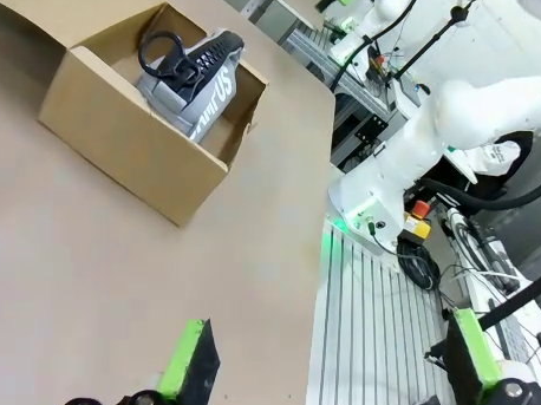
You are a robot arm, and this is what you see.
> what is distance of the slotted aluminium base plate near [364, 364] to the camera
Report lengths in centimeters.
about 69.1 cm
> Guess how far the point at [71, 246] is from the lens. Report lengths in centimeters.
about 32.4 cm
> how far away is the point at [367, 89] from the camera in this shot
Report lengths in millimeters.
about 1818 mm
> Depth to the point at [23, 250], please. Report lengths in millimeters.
about 291 mm
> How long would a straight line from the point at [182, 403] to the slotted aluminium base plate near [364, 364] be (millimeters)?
about 656 mm
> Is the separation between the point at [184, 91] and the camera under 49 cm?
yes
